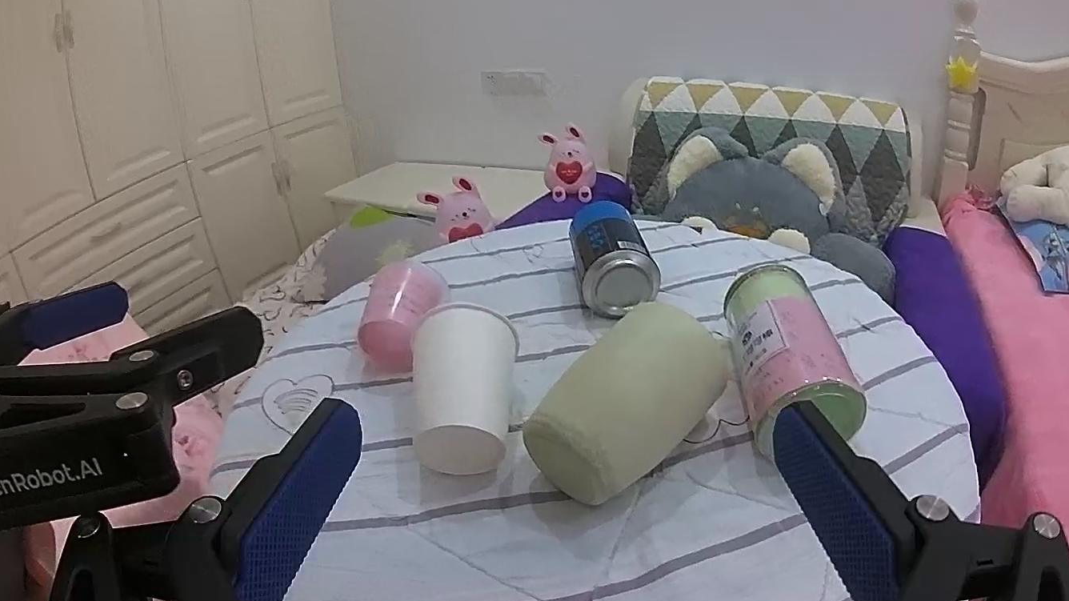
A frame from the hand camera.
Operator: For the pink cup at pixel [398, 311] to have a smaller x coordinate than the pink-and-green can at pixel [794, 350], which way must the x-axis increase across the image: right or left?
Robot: Right
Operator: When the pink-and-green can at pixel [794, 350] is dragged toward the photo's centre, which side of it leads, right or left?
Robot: Left
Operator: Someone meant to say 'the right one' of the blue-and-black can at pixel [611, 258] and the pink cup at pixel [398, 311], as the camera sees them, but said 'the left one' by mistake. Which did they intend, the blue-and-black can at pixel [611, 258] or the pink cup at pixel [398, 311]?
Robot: The blue-and-black can
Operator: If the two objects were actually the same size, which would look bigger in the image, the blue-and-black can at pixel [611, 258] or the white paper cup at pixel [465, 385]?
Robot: The white paper cup
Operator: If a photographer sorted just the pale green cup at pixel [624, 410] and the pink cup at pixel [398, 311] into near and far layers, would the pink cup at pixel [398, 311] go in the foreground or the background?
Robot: The background
